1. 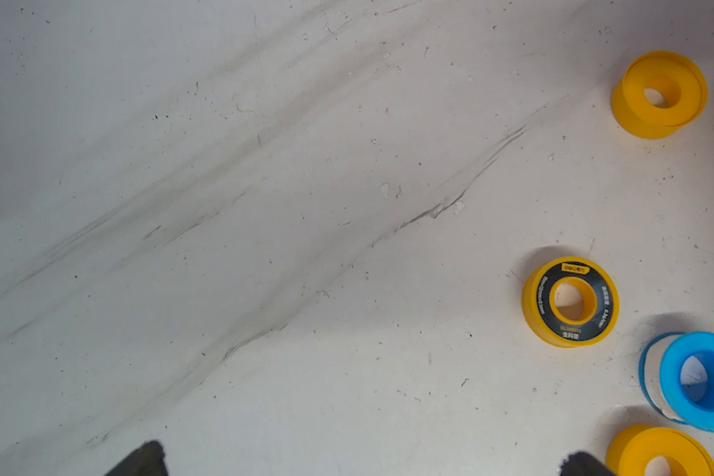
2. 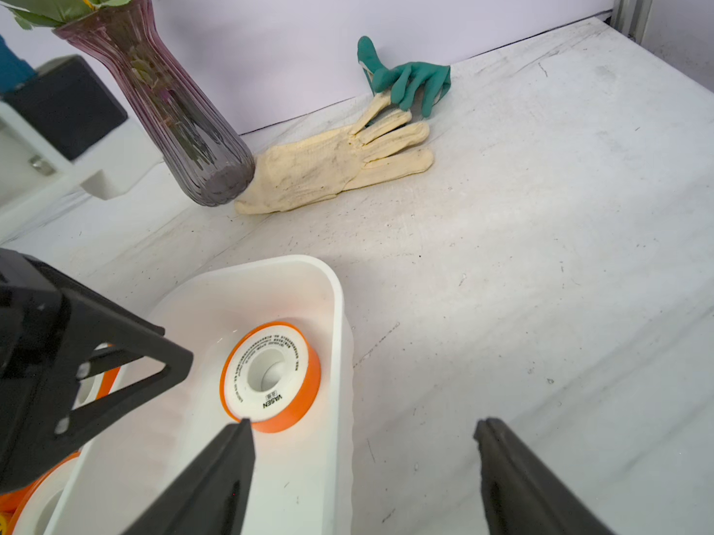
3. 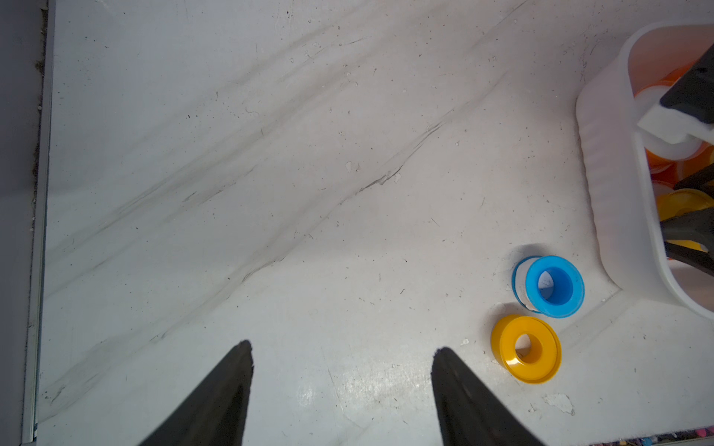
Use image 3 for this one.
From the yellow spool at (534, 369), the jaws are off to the left as seen in the photo.
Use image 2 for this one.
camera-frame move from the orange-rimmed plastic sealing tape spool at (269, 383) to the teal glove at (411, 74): 133 millimetres to the right, 298 millimetres up and 163 millimetres forward
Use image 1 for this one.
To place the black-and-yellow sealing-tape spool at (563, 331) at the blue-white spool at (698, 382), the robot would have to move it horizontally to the right in the image.
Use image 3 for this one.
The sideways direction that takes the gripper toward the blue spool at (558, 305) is right.
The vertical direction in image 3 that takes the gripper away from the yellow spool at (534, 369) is up.
